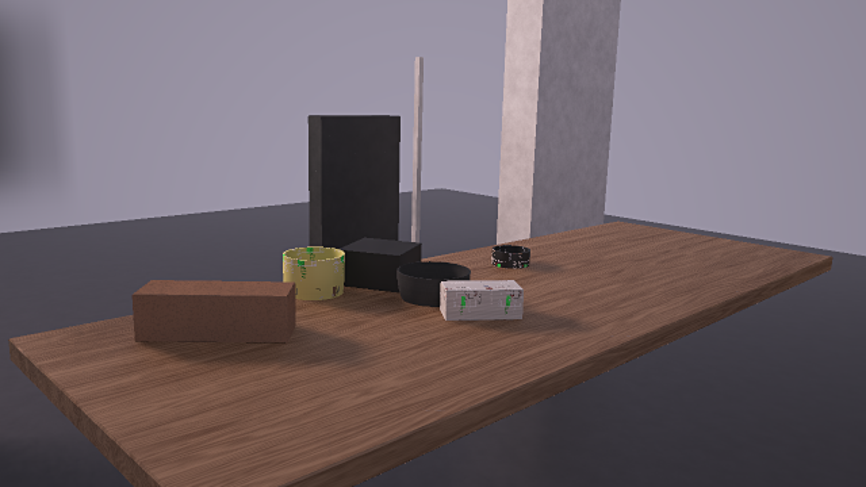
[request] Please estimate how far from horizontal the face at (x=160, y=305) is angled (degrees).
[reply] 90
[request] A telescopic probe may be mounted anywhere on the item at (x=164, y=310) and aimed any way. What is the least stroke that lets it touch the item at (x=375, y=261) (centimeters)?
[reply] 20.1
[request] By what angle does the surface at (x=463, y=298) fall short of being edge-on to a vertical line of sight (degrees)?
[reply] 1
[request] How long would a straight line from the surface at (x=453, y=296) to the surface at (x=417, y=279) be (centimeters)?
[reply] 8.1
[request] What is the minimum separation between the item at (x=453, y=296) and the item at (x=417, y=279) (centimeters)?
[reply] 0.8
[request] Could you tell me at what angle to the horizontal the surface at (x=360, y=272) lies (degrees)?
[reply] 90
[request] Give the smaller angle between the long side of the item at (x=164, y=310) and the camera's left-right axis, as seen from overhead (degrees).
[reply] 3
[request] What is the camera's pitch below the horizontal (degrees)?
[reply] 12
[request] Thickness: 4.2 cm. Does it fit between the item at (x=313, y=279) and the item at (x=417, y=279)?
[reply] Yes.
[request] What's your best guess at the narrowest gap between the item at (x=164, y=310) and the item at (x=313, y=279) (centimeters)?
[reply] 11.5
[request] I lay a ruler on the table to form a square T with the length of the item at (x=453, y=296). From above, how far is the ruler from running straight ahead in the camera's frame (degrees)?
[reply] 8
